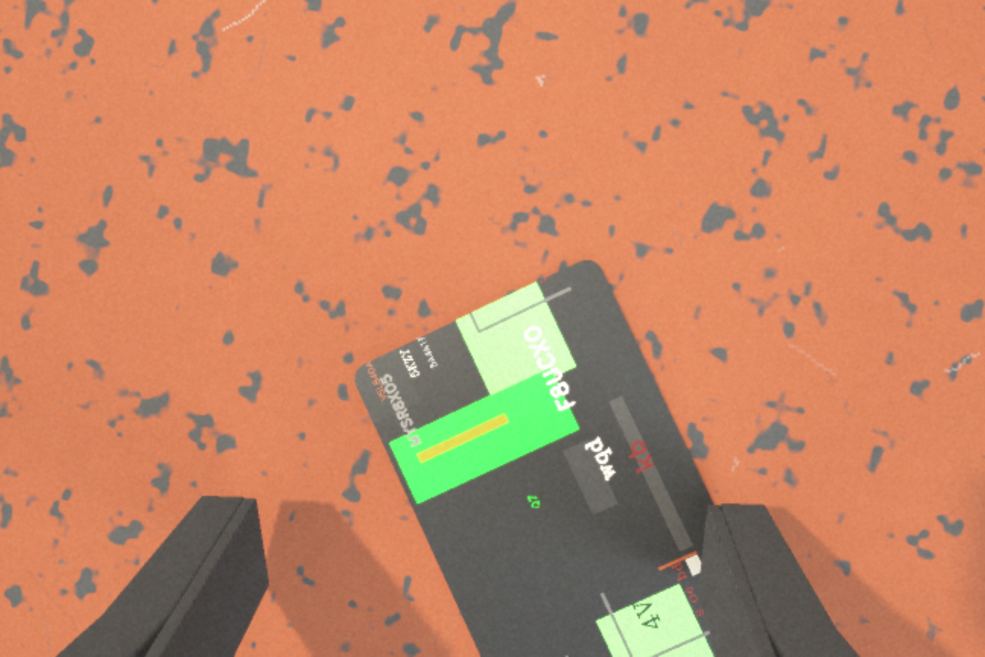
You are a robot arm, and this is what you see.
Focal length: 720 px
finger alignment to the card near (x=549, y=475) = Right by 1.2 cm, up by 0.7 cm
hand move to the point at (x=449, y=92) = Left by 0.8 cm, up by 7.7 cm, forward by 4.0 cm
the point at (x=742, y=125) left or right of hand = Right
